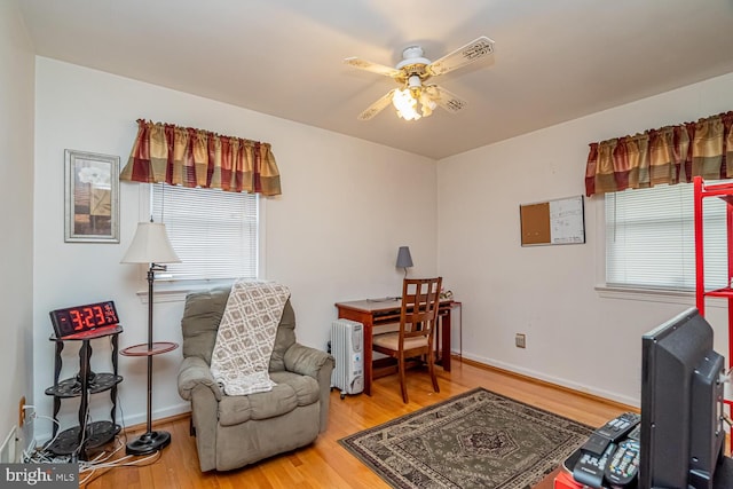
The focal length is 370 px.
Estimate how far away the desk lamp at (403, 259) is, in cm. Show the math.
Edges: (404, 245), (404, 278)
Physical size across the view ≈ 35.7 cm
Apparent size = 278 − 245 = 33 px
Depth = focal length × physical size / apparent size = 370 × 35.7 / 33 = 400.3 cm
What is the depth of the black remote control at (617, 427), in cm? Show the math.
Edges: (603, 437), (638, 414)
Physical size across the view ≈ 11.2 cm
Apparent size = √((638 − 603)² + (437 − 414)²) = 42 px
Depth = focal length × physical size / apparent size = 370 × 11.2 / 42 = 98.7 cm
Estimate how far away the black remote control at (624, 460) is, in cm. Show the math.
Edges: (630, 438), (618, 488)
Physical size across the view ≈ 11.6 cm
Apparent size = √((630 − 618)² + (488 − 438)²) = 51 px
Depth = focal length × physical size / apparent size = 370 × 11.6 / 51 = 84.2 cm
